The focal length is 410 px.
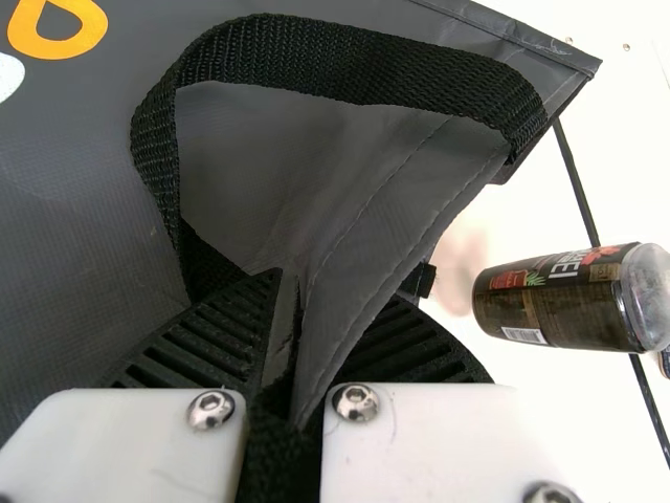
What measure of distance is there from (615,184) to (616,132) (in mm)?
84

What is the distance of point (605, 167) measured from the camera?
0.526m

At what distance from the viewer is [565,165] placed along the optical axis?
1.615ft

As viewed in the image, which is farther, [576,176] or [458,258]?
[576,176]

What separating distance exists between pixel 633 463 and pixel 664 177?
0.392m

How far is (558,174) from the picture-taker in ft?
1.582

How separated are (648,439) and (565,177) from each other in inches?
12.03

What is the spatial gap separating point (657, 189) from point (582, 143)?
0.153 meters

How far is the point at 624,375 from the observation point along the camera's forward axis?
1.486ft

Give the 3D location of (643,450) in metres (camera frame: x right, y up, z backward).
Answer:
(0.335, -0.222, -0.440)

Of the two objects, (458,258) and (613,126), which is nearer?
(458,258)

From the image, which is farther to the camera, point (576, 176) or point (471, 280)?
point (576, 176)

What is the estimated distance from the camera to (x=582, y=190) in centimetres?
49.5

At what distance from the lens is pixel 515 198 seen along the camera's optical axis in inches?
17.43

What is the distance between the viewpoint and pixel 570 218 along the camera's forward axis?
47.3 cm

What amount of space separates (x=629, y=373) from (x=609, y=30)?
49.1 centimetres

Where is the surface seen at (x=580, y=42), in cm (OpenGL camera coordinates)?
(34.4, 28.3, -56.6)

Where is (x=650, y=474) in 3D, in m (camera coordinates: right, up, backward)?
(0.339, -0.246, -0.436)

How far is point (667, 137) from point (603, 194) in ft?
0.683

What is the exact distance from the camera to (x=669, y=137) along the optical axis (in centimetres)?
60.8

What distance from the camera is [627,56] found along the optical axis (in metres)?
0.610
